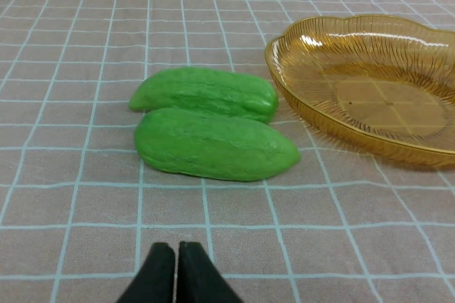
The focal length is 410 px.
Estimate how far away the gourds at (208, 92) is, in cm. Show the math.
Real span ~ 12.1 cm
Opposite edges: (138, 86), (277, 99)
Span in pixels = sqrt((277 - 138)**2 + (99 - 86)**2) = 140 px
Depth = focal length * real span / span in pixels = 410 * 12.1 / 140 = 35.4 cm
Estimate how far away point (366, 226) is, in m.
0.28
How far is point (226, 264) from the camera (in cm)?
25.9
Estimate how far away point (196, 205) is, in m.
0.30
